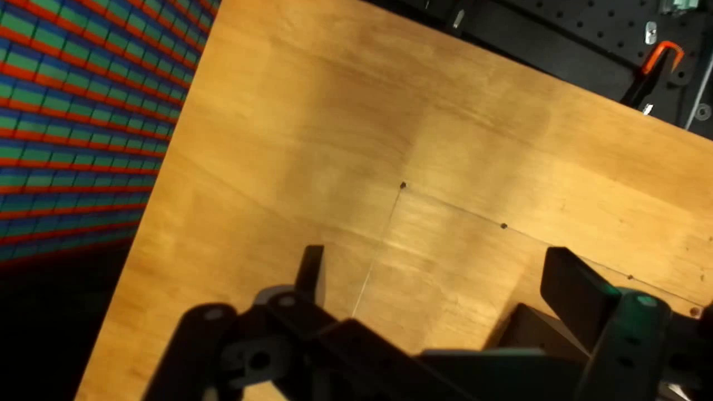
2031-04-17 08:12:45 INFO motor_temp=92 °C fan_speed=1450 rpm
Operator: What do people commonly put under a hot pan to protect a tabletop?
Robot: A trivet
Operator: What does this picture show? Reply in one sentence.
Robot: It shows a light wooden surface seen from above, with the dark fingers of a gripper at the bottom edge.
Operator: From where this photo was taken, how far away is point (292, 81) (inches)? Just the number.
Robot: 15
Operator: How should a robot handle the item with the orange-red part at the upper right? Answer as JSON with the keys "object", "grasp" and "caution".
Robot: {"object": "tool-like item with an orange-red part", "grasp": "hold it firmly by the orange-red part and lift slowly", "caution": "avoid knocking the small metal parts nearby"}
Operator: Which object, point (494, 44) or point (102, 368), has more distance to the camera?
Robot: point (494, 44)
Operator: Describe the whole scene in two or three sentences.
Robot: A mostly bare wooden tabletop with a few small dark holes and thin lines fills the middle of the view, and black gripper fingers reach in from the bottom. At the upper left is a pattern of red, green and blue stripes that looks like a close-up of a screen or LED panel. At the upper right is a dark perforated surface with a tool that has an orange-red handle and some small metal parts.
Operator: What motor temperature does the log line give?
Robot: 92 °C
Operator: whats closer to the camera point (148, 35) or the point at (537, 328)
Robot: point at (537, 328)
